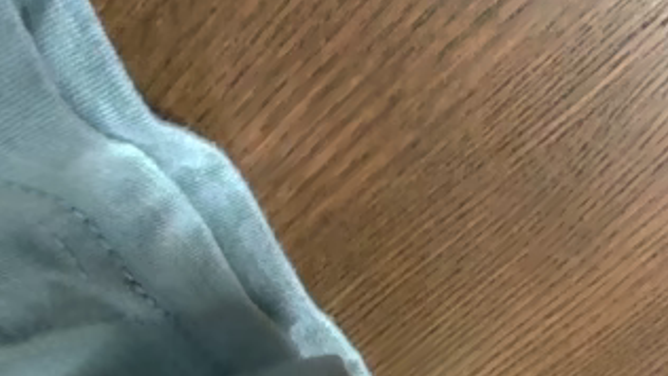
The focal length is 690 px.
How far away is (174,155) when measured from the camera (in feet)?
0.318

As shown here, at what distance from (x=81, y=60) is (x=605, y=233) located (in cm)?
8.4

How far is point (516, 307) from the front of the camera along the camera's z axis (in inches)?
4.73

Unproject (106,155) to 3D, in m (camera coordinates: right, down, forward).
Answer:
(-0.031, -0.005, 0.095)

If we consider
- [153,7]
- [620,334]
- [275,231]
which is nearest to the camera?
[153,7]

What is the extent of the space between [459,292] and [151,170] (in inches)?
2.17

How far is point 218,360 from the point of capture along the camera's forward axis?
120mm

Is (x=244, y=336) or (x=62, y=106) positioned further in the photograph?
(x=244, y=336)

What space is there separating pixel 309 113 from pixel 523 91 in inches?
1.19

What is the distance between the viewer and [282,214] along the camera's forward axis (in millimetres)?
105

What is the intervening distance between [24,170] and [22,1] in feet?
0.078

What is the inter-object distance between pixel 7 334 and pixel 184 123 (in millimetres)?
50

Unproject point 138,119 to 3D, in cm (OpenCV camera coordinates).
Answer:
(-2.6, -0.9, 9.3)

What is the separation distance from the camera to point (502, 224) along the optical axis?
0.359 ft

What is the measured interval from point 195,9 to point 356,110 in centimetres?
2.6

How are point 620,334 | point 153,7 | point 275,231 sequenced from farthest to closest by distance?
point 620,334 → point 275,231 → point 153,7

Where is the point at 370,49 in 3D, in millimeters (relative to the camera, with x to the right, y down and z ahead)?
(5, -18, 90)

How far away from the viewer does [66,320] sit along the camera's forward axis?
11.3cm

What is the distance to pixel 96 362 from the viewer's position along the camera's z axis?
0.119m

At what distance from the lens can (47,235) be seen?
0.337ft

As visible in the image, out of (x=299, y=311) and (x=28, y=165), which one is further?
(x=299, y=311)

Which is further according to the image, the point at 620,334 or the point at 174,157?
the point at 620,334

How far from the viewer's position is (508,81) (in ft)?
0.311
